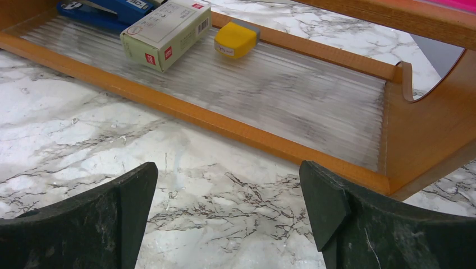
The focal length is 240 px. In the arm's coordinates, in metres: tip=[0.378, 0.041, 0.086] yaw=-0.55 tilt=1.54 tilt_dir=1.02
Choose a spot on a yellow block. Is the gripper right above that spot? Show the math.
Yellow block: at (236, 39)
Spot straight below the gripper: (225, 211)
Offset right in the picture ≈ 0.006 m
Offset up in the picture ≈ 0.198 m
Picture right, in the arm's axes = (cos(yaw), sin(yaw)) = (cos(-0.55), sin(-0.55)) = (0.853, -0.523)
Picture up, in the arm's axes = (-sin(yaw), cos(yaw)) = (0.523, 0.853)
Move = offset right * picture right + offset up * picture up = 0.006 * (0.853, -0.523) + 0.198 * (0.523, 0.853) = (0.109, 0.166) m
Goal = tip + move = (0.378, 0.041) + (0.109, 0.166) = (0.487, 0.207) m
Distance to move = sqrt(0.109^2 + 0.166^2) = 0.199 m
Lined up (within 0.02 m)? 0.199 >= 0.02, so no
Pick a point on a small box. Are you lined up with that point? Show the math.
Small box: at (165, 31)
Spot straight below the gripper: (225, 211)
Offset right in the picture ≈ -0.074 m
Offset up in the picture ≈ 0.183 m
Picture right, in the arm's axes = (cos(yaw), sin(yaw)) = (cos(-0.55), sin(-0.55)) = (0.853, -0.523)
Picture up, in the arm's axes = (-sin(yaw), cos(yaw)) = (0.523, 0.853)
Move = offset right * picture right + offset up * picture up = -0.074 * (0.853, -0.523) + 0.183 * (0.523, 0.853) = (0.033, 0.195) m
Goal = tip + move = (0.378, 0.041) + (0.033, 0.195) = (0.411, 0.236) m
Distance to move = sqrt(0.033^2 + 0.195^2) = 0.198 m
Lined up (within 0.02 m)? 0.198 >= 0.02, so no
